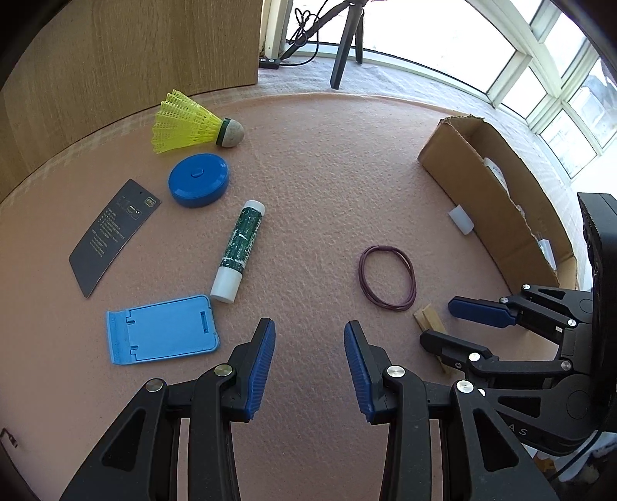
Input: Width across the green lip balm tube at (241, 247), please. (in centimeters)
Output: 1.5 cm
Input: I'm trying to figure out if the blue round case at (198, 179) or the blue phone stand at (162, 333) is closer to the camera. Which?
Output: The blue phone stand
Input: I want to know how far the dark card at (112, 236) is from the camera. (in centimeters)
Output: 13.8 cm
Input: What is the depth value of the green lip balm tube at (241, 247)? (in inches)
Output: 5.6 in
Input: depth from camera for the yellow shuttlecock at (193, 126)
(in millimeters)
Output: 156 mm
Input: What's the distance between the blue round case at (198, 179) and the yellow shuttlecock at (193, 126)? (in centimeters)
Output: 5.2 cm
